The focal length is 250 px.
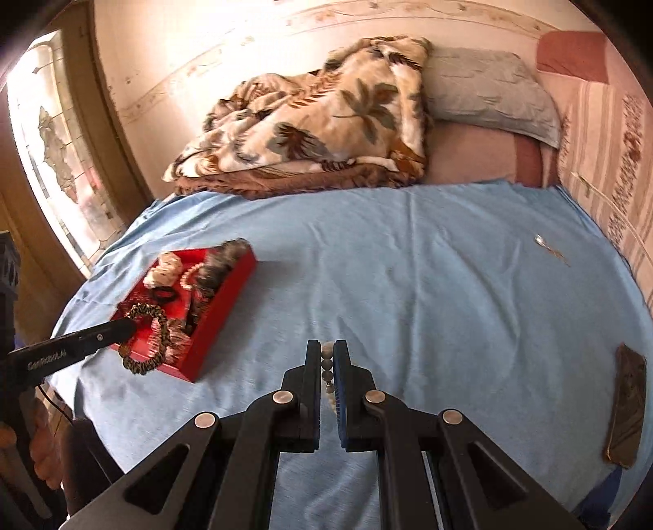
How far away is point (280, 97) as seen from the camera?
58.2cm

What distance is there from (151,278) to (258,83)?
0.726 m

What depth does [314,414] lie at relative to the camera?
75 millimetres

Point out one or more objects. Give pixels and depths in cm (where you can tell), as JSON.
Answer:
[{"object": "blue sheet", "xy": [408, 265], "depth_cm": 34.1}, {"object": "pearl bracelet", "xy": [327, 363]}]

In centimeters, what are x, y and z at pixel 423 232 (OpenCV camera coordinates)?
(16.7, -7.9, 38.4)

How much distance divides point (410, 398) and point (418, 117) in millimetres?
496

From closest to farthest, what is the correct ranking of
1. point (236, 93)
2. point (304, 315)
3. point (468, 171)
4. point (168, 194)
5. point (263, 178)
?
1. point (304, 315)
2. point (468, 171)
3. point (263, 178)
4. point (236, 93)
5. point (168, 194)

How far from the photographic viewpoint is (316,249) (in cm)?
41.0

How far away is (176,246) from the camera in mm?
533

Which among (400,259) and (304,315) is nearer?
(304,315)

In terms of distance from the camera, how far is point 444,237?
1.192ft

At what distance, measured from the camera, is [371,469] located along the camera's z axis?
0.165 meters

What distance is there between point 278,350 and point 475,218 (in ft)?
1.294

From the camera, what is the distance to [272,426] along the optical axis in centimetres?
6.5

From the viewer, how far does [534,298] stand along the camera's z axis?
0.789 ft

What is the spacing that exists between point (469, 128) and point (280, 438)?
0.652 meters

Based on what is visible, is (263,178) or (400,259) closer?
(400,259)

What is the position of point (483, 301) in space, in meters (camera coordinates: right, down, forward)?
(0.200, 0.026, 0.264)
